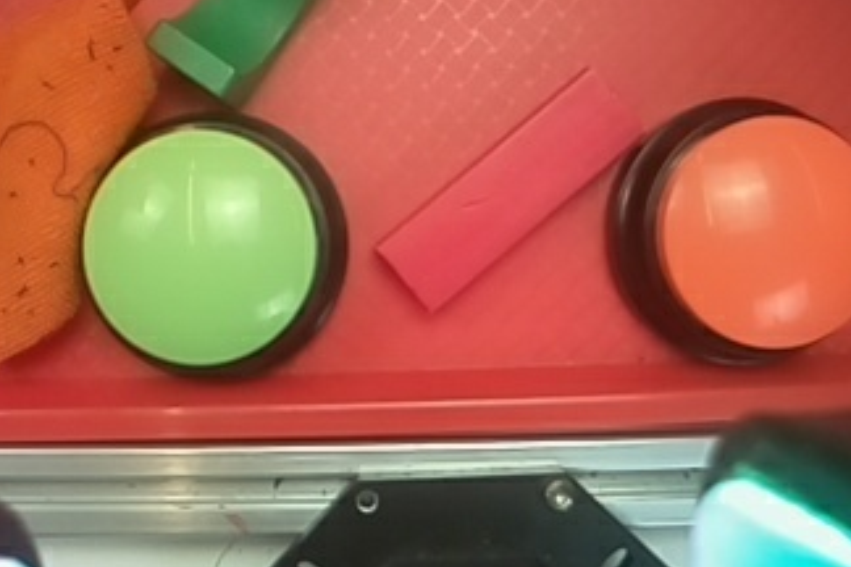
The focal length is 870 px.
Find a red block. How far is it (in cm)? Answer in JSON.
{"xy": [510, 192], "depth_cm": 27.6}
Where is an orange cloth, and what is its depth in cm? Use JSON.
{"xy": [14, 166], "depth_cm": 26.2}
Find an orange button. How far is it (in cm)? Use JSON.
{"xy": [765, 224], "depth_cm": 25.8}
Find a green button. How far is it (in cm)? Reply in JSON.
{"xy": [203, 248], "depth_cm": 25.7}
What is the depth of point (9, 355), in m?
0.272
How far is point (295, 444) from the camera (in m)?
0.278
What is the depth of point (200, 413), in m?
0.274
